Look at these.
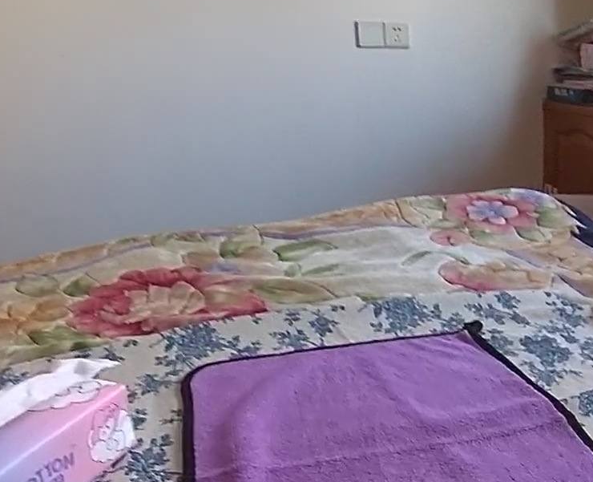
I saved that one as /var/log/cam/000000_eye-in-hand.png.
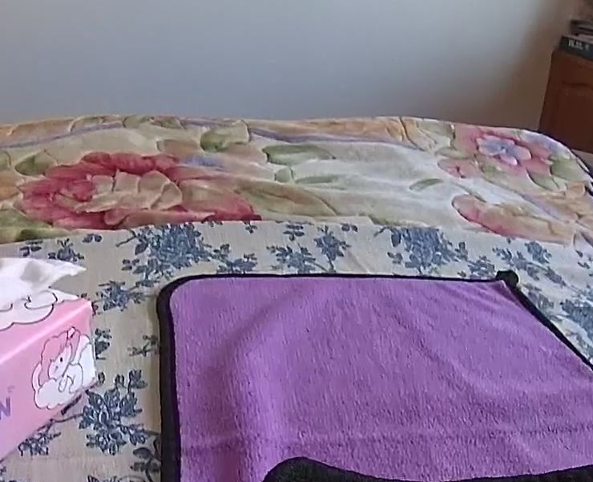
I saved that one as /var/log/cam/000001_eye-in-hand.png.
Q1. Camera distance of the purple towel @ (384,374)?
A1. Looks like 338 millimetres.

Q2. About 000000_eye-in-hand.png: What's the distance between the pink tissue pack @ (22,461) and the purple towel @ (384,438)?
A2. My estimate is 241 millimetres.

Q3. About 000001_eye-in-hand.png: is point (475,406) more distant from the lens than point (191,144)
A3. no

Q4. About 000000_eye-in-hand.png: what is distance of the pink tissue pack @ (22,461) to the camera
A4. Maybe 309 millimetres.

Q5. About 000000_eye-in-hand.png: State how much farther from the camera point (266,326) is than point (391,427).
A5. About 221 millimetres further away.

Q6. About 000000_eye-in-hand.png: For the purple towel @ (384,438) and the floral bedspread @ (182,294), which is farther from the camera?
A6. The farther one is the floral bedspread.

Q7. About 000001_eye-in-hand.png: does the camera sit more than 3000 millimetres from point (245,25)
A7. no

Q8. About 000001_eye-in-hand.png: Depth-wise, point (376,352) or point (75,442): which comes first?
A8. Should be point (75,442).

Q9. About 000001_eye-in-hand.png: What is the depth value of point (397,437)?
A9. Somewhere near 285 millimetres.

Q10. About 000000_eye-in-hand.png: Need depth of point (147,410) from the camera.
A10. I'd estimate 469 millimetres.

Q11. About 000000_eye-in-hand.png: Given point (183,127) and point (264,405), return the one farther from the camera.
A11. Point (183,127).

